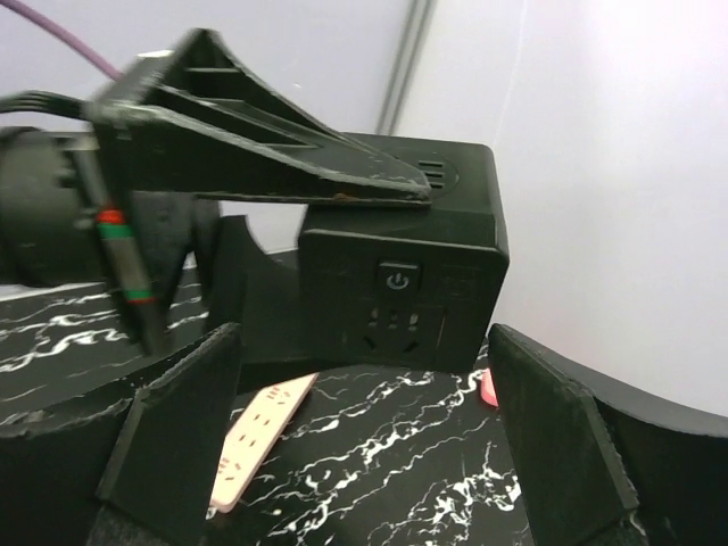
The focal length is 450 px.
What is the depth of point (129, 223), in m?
0.116
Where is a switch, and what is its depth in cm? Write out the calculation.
Location: (398, 278)
Opposite edges: (377, 279), (419, 279)
Apparent size = 419 - 377 = 42 px
Physical size ~ 1.2 cm
Depth = focal length * physical size / apparent size = 450 * 1.2 / 42 = 12.9 cm
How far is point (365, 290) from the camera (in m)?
0.127
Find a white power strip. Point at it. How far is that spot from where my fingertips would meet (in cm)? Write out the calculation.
Where the fingertips would meet: pixel (363, 336), depth ~ 14.9 cm
White power strip: pixel (251, 438), depth ~ 47.1 cm
Forward = object depth - fingertip depth = 47.1 - 14.9 = 32.2 cm
Right of the fingertips ~ -12.2 cm
Down from the fingertips ~ 15.1 cm
Distance = sqrt(forward**2 + right**2 + down**2) = sqrt(32.2**2 + (-12.2)**2 + 15.1**2) = 37.6 cm
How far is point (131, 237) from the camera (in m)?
0.119
